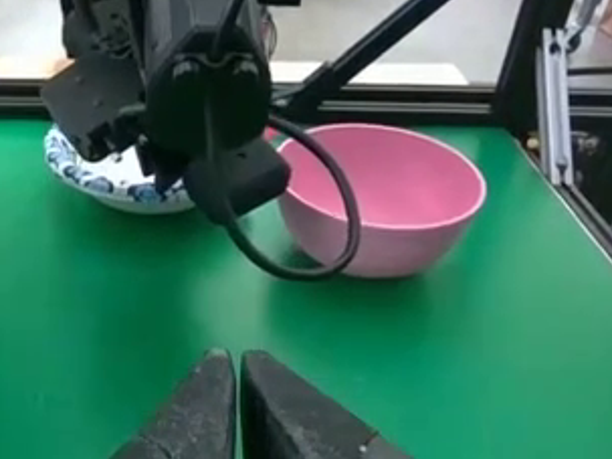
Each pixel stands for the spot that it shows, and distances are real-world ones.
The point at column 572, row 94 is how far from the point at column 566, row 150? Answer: ~0.145 meters
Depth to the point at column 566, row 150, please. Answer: ~0.686 meters
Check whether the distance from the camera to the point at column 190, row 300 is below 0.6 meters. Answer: yes
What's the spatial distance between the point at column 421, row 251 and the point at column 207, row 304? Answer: ~0.150 meters
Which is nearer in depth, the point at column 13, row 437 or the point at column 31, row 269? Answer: the point at column 13, row 437
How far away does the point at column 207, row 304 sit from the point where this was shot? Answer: ~0.458 meters
